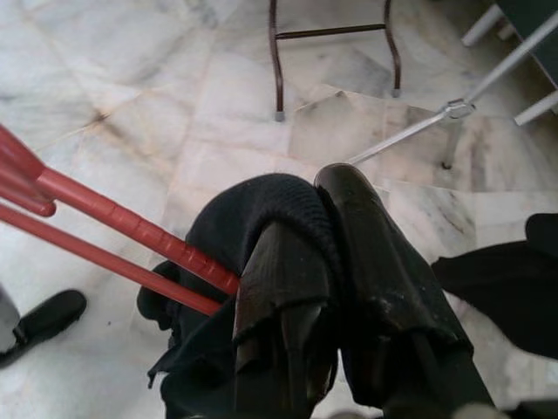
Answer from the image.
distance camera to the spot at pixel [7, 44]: 0.865 m
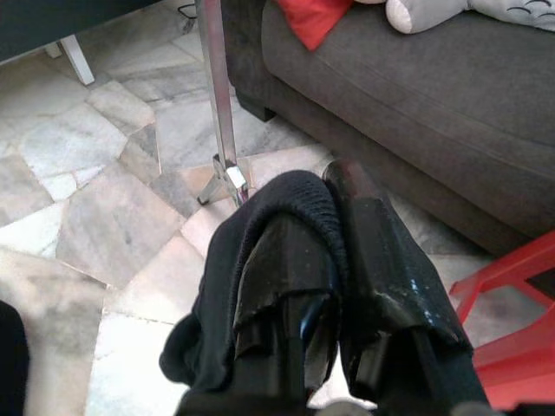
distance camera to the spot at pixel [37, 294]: 0.743 m
